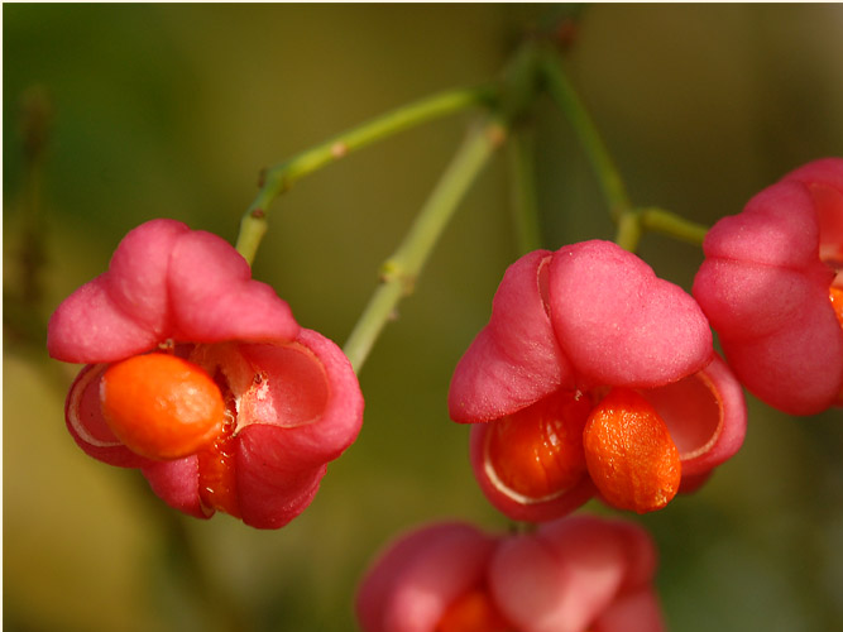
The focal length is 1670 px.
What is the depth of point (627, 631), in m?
0.10
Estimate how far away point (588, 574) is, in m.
0.10
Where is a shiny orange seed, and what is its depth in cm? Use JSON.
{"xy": [631, 453], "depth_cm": 8.1}
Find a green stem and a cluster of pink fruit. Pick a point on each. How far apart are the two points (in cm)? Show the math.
Green stem: pixel (341, 151), depth ~ 9.0 cm
Cluster of pink fruit: pixel (522, 400), depth ~ 8.1 cm
Gap in the image plane ~ 1.7 cm
Depth gap = 9.0 - 8.1 = 0.9 cm
Distance = sqrt(gap in the image plane**2 + depth gap**2) = sqrt(1.7**2 + 0.9**2) = 1.9 cm
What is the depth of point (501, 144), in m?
0.10
